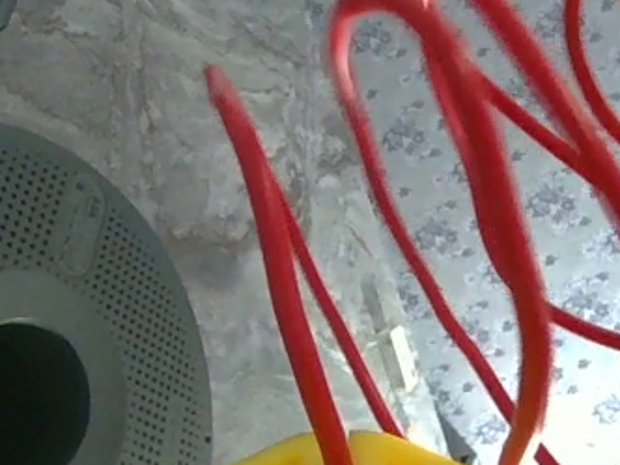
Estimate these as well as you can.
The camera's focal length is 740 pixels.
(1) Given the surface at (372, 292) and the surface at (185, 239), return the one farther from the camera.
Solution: The surface at (372, 292)
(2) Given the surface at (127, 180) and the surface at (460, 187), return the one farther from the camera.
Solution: The surface at (460, 187)
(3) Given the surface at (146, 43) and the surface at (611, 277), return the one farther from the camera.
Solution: The surface at (611, 277)
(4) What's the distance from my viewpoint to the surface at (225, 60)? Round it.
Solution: Approx. 0.57 m
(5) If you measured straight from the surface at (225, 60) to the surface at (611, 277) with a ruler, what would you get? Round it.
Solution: Approx. 0.45 m
